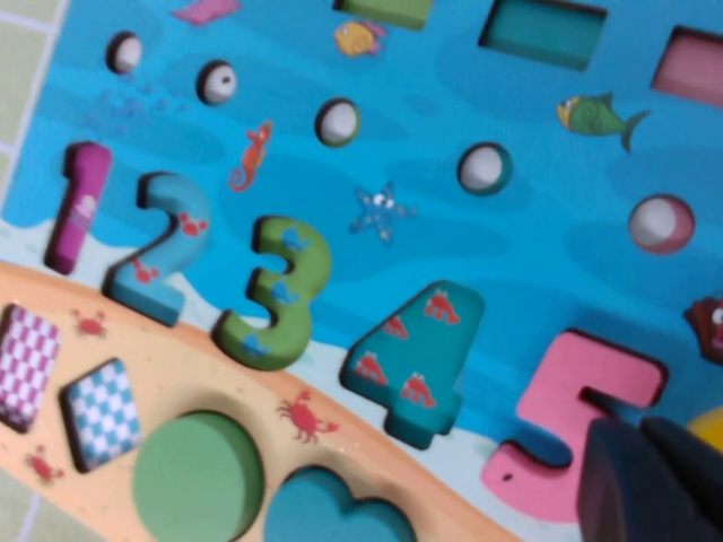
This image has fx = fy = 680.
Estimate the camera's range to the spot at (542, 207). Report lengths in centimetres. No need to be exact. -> 14 cm.
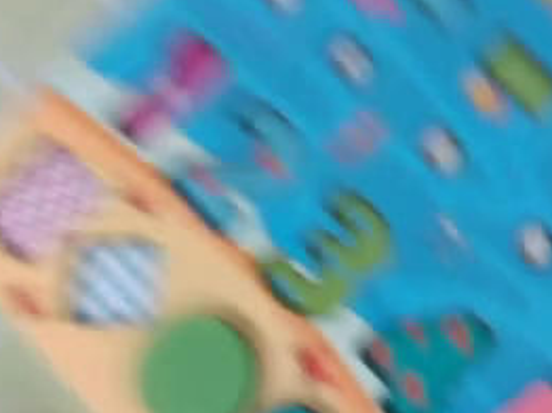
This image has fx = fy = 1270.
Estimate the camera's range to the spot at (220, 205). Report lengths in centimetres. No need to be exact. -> 39 cm.
